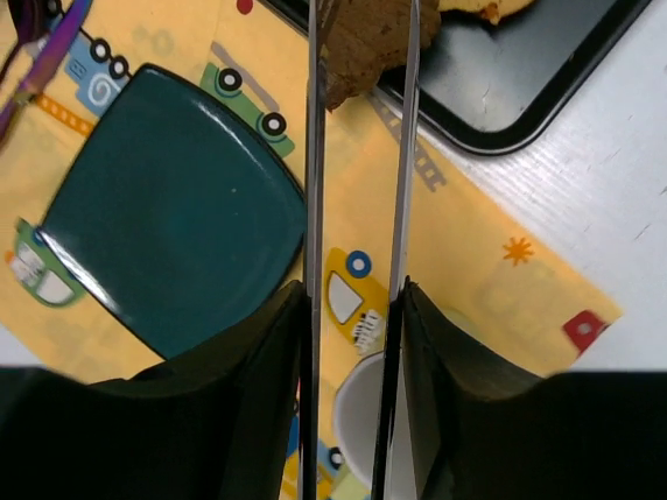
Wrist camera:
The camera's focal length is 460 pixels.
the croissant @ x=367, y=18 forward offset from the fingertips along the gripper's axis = 16.5 centimetres
